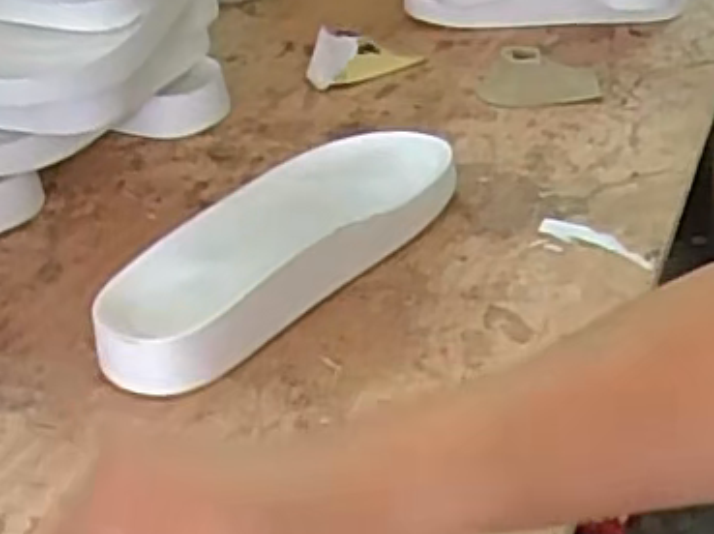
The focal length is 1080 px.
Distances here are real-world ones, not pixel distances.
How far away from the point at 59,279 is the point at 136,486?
0.337m

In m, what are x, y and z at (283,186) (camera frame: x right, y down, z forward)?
(-0.043, -0.048, 0.642)

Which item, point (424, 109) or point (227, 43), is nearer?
point (424, 109)

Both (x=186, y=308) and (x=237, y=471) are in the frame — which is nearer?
(x=237, y=471)

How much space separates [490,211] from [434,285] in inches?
3.30

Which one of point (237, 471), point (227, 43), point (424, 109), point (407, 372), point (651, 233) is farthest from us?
point (227, 43)

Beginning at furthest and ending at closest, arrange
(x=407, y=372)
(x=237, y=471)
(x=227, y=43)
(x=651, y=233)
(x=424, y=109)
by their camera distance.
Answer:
(x=227, y=43) → (x=424, y=109) → (x=651, y=233) → (x=407, y=372) → (x=237, y=471)

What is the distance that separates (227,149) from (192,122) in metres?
0.036

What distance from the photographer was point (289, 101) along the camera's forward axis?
0.789 meters

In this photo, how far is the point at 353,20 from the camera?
95.3cm

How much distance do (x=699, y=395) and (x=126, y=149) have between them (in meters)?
0.489

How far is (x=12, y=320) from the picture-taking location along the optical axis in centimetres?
59.6

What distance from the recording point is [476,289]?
59.1 cm

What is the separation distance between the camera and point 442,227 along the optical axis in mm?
637

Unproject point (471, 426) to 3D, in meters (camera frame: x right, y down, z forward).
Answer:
(0.036, 0.049, 0.340)

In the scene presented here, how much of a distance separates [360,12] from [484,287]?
437mm

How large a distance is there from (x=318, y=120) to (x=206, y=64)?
9.3cm

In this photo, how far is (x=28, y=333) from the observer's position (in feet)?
1.919

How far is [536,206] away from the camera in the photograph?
2.147ft

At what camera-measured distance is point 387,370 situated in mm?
541

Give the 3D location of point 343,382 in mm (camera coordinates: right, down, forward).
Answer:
(-6, 55, 537)

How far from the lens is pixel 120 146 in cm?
75.1

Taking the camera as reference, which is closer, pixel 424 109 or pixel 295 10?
pixel 424 109
